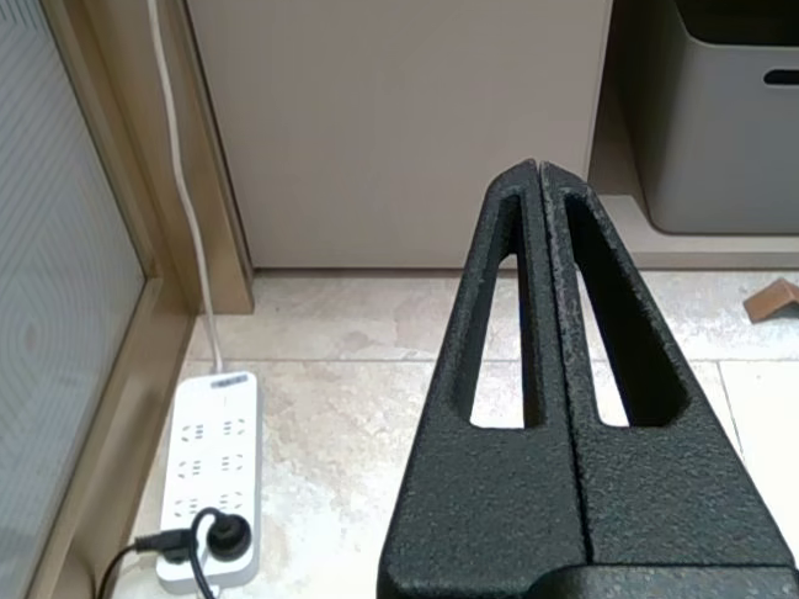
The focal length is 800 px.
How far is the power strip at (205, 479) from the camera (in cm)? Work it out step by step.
Actual size ≈ 9.3 cm
Edges: (165, 479), (259, 479)
Apparent size = 259 - 165 = 94 px
Depth = focal length * actual size / apparent size = 800 * 9.3 / 94 = 79.1 cm
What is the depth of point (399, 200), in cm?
94.5
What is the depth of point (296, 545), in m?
0.790
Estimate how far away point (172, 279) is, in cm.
91.2
